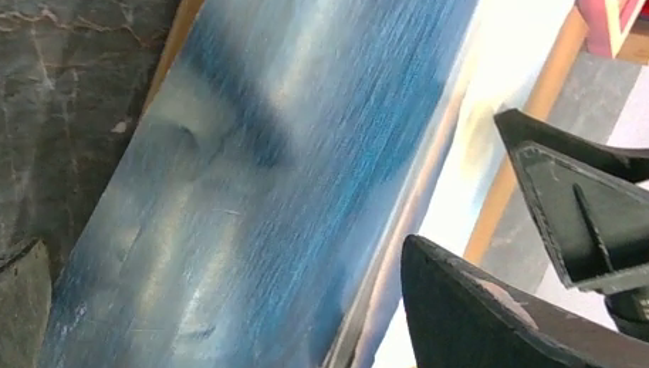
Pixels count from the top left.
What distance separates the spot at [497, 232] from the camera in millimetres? 562 mm
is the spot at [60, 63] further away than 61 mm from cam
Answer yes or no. yes
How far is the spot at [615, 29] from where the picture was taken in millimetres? 519 mm
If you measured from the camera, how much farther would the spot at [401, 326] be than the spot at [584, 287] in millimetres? 78 mm
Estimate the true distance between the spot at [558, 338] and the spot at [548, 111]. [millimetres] 462 mm
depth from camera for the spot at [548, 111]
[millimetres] 521 mm
